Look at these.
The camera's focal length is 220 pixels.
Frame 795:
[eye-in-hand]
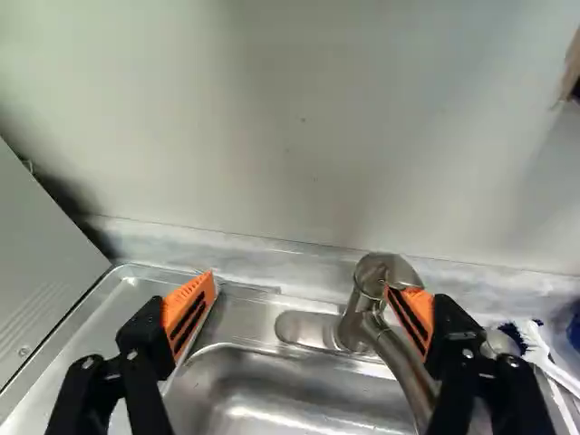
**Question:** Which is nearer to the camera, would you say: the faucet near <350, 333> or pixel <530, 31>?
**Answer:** Pixel <530, 31>, by the look of it.

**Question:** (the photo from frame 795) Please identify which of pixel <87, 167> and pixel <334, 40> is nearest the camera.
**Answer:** It looks like pixel <334, 40> is nearer.

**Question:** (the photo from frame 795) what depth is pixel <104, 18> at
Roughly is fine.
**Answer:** I'd estimate 212 millimeters.

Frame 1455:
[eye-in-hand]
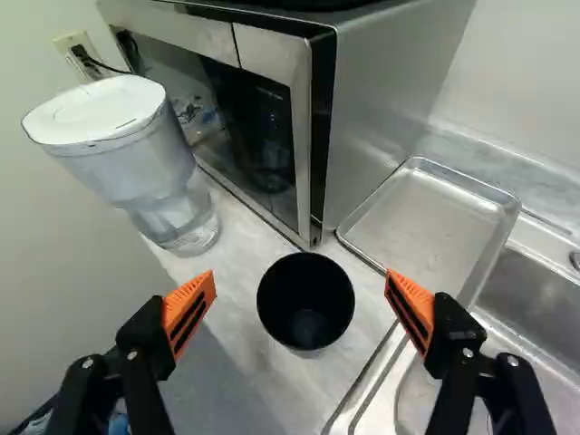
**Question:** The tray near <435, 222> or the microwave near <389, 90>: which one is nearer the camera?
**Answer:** The microwave, I think.

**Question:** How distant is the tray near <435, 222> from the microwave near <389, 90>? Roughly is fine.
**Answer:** roughly 290 millimeters

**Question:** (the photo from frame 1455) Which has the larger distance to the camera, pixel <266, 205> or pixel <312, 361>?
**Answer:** Pixel <266, 205> is more distant.

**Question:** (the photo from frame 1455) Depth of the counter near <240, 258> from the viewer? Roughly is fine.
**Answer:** It's 417 millimeters away.

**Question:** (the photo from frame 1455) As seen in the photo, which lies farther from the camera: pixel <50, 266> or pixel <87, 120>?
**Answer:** That's pixel <50, 266>.

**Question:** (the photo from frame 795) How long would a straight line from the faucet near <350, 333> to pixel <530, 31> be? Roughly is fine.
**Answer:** It comes to 365 millimeters.

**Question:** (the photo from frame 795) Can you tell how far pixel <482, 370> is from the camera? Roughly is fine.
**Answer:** I'd estimate 98 millimeters.

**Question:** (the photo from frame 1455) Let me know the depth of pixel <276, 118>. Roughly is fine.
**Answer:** It's about 218 millimeters away.

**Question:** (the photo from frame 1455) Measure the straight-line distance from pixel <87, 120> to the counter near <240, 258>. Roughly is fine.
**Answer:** Around 284 millimeters, point to point.

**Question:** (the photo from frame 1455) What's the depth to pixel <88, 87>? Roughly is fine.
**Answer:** 291 millimeters, roughly.

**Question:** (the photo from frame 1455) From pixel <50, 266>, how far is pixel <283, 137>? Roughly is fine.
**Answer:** I'd say 868 millimeters.

